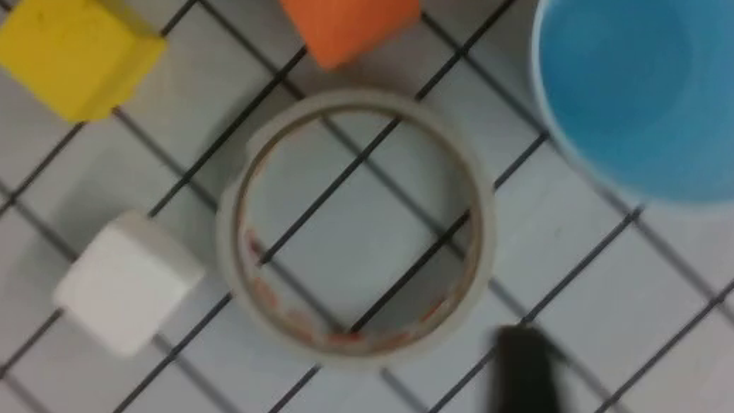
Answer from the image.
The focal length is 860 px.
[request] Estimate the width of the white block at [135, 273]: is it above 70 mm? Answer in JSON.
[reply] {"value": false}
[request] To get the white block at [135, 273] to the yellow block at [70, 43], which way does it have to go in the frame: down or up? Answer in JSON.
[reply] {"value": "up"}
